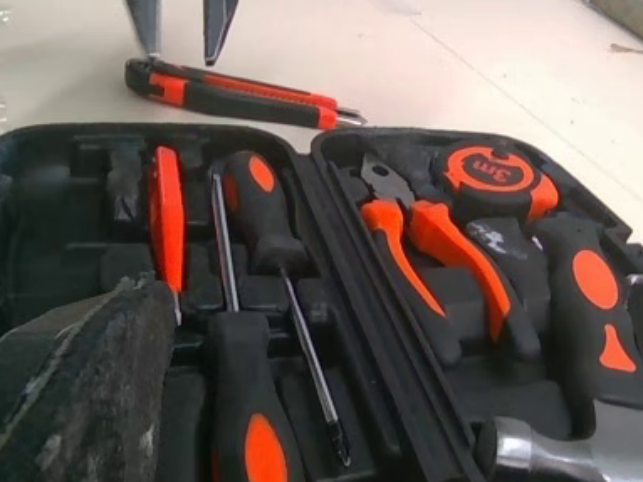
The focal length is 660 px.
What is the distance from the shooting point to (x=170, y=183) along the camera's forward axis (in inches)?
11.14

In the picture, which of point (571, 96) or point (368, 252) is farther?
point (571, 96)

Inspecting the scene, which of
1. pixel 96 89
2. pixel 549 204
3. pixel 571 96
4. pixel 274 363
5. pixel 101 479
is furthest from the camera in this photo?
pixel 571 96

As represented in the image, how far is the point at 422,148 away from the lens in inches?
14.11

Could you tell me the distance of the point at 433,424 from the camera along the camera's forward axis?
0.202 m

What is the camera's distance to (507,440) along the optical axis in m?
0.199

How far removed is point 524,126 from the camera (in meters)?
0.472

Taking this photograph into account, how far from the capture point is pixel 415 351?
0.226 metres

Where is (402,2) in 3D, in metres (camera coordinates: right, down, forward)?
(0.085, -0.253, 0.691)

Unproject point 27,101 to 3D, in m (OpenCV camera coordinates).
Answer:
(-0.170, -0.081, 0.389)

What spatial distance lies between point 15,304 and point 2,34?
306mm

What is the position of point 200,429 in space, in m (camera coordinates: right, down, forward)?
(-0.035, 0.055, 0.197)

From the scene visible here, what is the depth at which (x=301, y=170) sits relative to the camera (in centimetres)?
31.2

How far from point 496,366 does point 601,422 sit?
0.043 m

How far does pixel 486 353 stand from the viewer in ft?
0.807

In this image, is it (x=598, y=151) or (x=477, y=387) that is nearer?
(x=477, y=387)

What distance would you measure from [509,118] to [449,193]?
0.187 metres

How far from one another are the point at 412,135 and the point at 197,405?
21.0 centimetres

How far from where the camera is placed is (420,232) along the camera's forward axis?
0.299 m

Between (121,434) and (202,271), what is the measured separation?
0.179 meters

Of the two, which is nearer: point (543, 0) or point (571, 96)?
point (571, 96)

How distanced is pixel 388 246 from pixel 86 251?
0.123m

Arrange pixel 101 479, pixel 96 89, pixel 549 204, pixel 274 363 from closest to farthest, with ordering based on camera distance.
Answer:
pixel 101 479 → pixel 274 363 → pixel 549 204 → pixel 96 89
